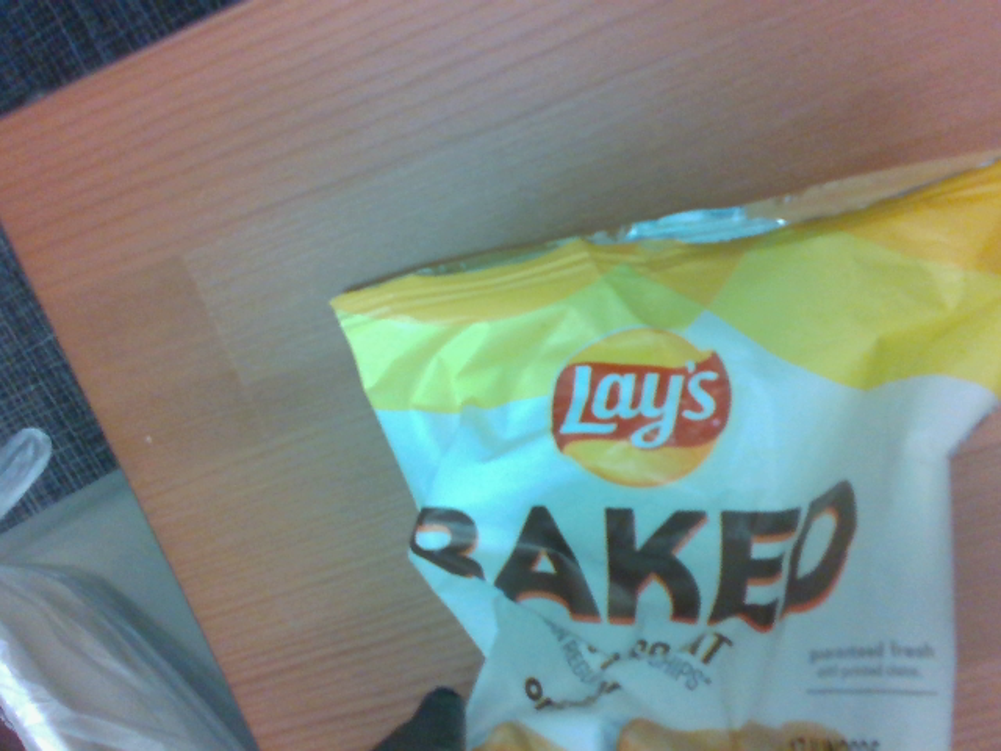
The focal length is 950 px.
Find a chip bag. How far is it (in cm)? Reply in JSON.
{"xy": [673, 449], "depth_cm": 15.1}
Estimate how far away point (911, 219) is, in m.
0.15
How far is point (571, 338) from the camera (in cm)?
15.4
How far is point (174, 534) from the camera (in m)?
0.20
